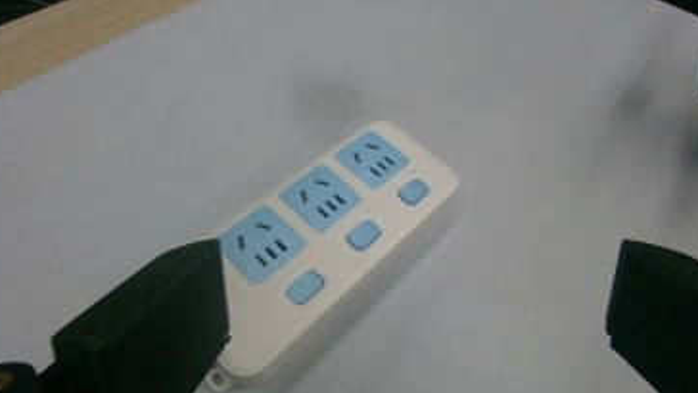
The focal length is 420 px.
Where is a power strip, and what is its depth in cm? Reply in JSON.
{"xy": [342, 236], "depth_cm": 22.0}
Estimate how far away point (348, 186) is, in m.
0.236
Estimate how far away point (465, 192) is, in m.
0.284
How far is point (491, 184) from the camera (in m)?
0.291
